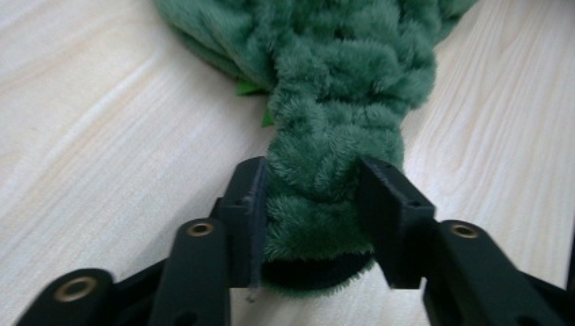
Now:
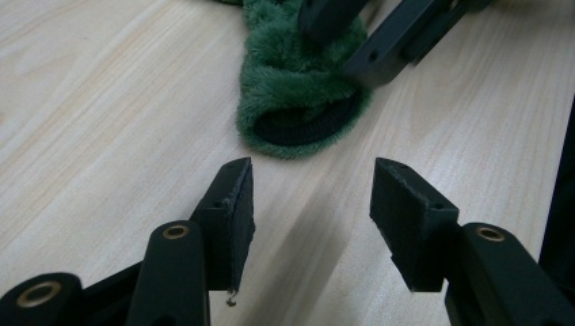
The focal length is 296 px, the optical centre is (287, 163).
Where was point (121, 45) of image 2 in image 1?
[80, 139]
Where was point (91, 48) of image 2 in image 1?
[41, 142]
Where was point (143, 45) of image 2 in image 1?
[107, 139]
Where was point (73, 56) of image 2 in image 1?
[17, 154]
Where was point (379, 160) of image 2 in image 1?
on the gripper
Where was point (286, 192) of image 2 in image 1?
out of view
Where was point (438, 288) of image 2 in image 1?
on the gripper
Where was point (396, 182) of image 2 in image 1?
on the gripper
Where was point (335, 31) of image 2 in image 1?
moved
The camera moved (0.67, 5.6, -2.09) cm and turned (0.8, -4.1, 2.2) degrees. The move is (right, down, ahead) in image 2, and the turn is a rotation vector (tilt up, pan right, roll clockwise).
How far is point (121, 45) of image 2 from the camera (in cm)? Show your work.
Same point in image 1: (80, 139)
Lens distortion: small
Without the rotation = (80, 139) rotated by (-0.8, 4.1, -2.2) degrees = (110, 151)
Parallax in y = 151 − 45 = 106 px
Pixels from centre = 151 − 163 = -12 px
Depth = (focal length × move down − pixels from centre × move ahead) / parallax = (296 × 5.6 − (-12) × (-2.09)) / 106 = (1657.6 − 25.08) / 106 = 1632.52 / 106 = 15.4 cm
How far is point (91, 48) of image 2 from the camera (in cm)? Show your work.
Same point in image 1: (41, 142)
Lens distortion: small
Without the rotation = (41, 142) rotated by (-0.8, 4.1, -2.2) degrees = (74, 156)
Parallax in y = 156 − 48 = 108 px
Pixels from centre = 156 − 163 = -7 px
Depth = (focal length × move down − pixels from centre × move ahead) / parallax = (296 × 5.6 − (-7) × (-2.09)) / 108 = (1657.6 − 14.63) / 108 = 1642.97 / 108 = 15.2 cm
